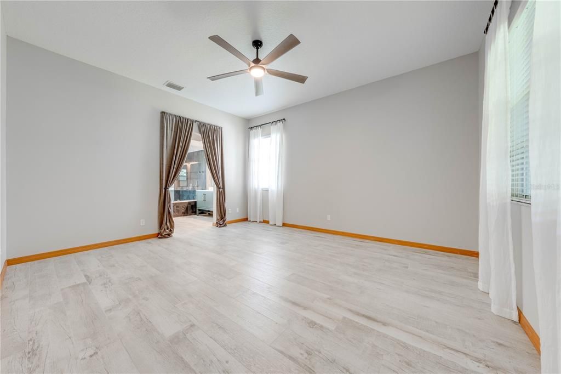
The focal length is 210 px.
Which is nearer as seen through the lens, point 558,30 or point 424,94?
point 558,30

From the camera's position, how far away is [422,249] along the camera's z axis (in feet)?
11.0

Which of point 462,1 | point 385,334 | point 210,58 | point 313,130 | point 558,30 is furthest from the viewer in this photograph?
point 313,130

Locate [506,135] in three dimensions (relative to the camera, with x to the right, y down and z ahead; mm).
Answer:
(1872, -429, 1719)

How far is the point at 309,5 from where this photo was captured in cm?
221

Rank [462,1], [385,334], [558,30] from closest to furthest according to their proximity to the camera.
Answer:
[558,30] < [385,334] < [462,1]

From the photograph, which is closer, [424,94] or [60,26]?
[60,26]

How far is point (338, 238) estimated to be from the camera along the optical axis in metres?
4.06

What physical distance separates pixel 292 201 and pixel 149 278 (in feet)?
11.1

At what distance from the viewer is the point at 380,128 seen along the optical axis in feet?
12.5

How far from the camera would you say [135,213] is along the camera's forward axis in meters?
3.84

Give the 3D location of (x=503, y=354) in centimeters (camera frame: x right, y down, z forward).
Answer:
(137, 103, 127)

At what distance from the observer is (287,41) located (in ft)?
7.18

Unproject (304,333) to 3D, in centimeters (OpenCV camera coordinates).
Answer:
(17, 102, 145)

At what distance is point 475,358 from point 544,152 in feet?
4.01

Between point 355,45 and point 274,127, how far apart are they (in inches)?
110

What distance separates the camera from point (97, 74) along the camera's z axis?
3.38m

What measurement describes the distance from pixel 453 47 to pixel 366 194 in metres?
2.46

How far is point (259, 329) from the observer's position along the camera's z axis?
1494 mm

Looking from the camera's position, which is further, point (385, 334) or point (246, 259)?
point (246, 259)

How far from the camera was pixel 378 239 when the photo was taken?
379 cm

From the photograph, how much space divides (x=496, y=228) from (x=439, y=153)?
190 centimetres

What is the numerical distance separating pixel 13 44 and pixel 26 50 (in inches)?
4.0
